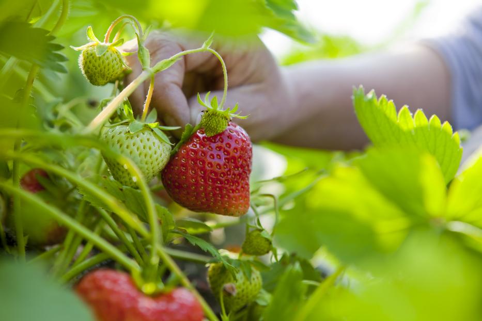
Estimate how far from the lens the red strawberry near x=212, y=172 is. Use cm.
32 cm
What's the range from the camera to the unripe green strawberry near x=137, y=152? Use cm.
30 cm
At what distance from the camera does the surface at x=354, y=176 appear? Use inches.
10 in
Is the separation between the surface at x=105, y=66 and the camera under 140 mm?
No
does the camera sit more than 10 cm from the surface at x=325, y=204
Yes
